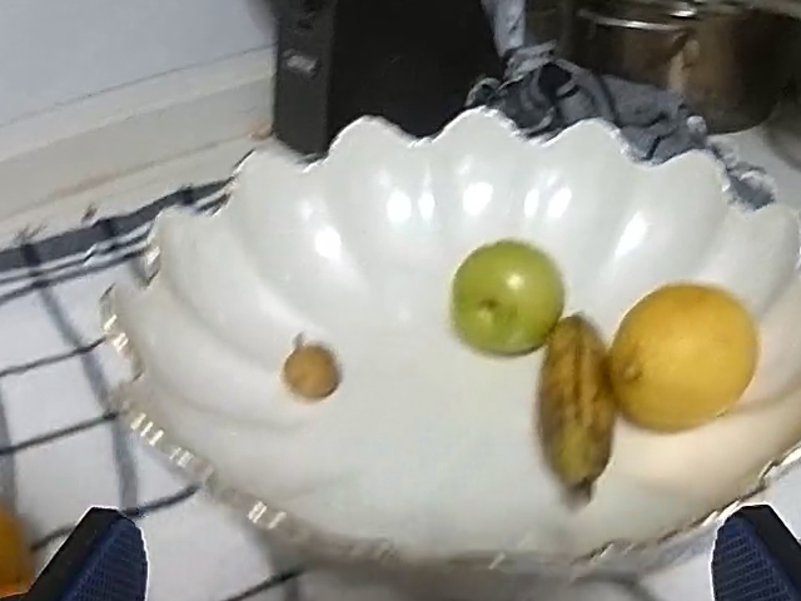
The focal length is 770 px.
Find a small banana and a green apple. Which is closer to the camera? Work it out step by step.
Small banana: pixel (572, 400), depth ≈ 26.7 cm
Green apple: pixel (505, 294), depth ≈ 31.3 cm
Compare the depths: 26.7 < 31.3
Closer to the camera: small banana
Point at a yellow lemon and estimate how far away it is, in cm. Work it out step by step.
Pixel: (681, 356)
Edges: (683, 283), (683, 431)
Span in the image = 431 - 283 = 148 px
Actual span ≈ 5.5 cm
Distance from the camera = focal length * actual span / span in the image = 770 * 5.5 / 148 = 28.6 cm
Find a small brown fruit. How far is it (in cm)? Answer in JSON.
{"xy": [312, 369], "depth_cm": 31.0}
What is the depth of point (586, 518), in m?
0.26
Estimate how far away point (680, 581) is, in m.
0.24
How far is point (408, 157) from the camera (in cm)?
39.9
